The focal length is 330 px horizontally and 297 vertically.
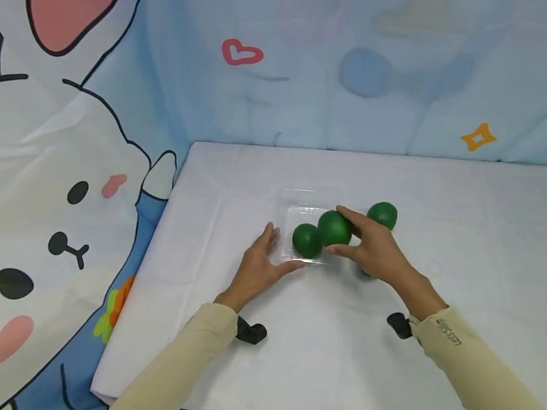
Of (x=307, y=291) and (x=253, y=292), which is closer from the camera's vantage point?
(x=253, y=292)

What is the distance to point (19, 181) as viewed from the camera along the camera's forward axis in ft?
1.22

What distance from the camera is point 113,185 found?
551mm

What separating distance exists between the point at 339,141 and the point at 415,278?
1.451ft

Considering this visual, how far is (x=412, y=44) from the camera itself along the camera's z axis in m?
0.52

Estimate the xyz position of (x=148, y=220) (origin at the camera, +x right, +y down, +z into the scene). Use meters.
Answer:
(-0.247, 0.035, 0.664)

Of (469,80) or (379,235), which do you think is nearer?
(379,235)

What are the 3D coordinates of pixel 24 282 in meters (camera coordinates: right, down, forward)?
(-0.281, 0.097, 0.382)

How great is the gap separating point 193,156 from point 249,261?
36.9cm

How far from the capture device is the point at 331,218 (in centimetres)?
53.5

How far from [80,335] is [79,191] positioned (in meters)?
0.24

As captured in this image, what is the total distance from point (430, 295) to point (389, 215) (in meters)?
0.24

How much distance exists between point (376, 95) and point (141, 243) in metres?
0.55

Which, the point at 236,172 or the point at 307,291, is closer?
the point at 307,291

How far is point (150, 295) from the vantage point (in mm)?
610

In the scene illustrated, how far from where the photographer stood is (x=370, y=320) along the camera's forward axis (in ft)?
1.83

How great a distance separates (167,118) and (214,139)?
150 millimetres

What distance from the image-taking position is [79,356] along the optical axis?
19.60 inches

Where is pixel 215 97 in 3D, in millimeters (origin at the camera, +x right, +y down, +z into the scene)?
(-115, -239, 673)

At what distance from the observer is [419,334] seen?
39.9cm

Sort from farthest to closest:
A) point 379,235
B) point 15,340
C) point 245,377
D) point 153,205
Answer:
point 153,205, point 245,377, point 379,235, point 15,340

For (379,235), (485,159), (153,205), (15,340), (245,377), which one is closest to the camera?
(15,340)

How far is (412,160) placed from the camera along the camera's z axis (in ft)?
2.51
